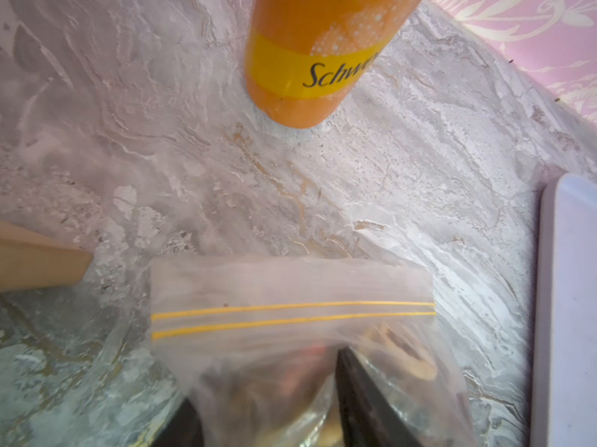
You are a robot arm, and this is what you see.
- distant one of the surface at (454,316), the surface at (279,99): the surface at (454,316)
- the surface at (6,184) vs the surface at (524,208) closest: the surface at (6,184)
- the surface at (234,124) distance from viewpoint: 154 millimeters
- farther target (the surface at (504,405), the surface at (375,398)): the surface at (504,405)
